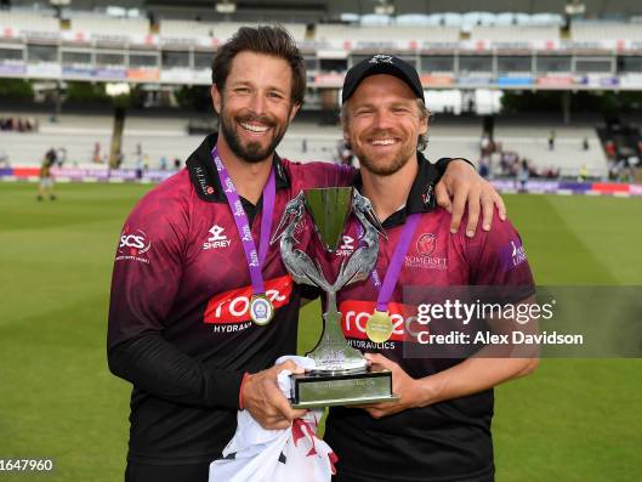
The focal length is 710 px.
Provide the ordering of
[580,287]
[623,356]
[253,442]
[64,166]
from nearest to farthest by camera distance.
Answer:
[253,442] < [623,356] < [580,287] < [64,166]

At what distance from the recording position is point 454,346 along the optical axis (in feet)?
9.62

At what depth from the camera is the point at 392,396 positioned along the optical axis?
97.2 inches

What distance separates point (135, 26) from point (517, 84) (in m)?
28.1

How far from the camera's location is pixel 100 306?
9.50m

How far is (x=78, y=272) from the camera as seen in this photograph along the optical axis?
1170 cm

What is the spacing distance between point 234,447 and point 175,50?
50.1 metres

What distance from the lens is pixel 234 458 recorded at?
2.61m

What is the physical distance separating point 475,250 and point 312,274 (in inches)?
27.2

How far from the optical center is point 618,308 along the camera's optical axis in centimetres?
764

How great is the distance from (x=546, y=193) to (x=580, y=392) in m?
30.0

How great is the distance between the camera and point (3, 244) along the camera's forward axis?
14.5 meters

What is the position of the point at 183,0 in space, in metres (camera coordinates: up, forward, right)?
(18.08, 53.33, -10.31)

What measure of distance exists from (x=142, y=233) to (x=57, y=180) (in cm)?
3831

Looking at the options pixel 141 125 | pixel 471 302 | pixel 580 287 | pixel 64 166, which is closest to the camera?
pixel 471 302

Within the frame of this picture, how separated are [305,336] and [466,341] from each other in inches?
204

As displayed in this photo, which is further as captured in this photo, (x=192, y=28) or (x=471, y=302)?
(x=192, y=28)

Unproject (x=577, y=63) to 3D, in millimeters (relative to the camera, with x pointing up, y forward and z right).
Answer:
(11866, 46891, 17150)

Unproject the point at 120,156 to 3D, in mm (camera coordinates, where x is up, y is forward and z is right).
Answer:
(5218, 43619, -12296)

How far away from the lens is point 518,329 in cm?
277

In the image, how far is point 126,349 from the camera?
264 centimetres

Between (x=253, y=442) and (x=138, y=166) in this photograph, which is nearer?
(x=253, y=442)

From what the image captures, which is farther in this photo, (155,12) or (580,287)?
(155,12)
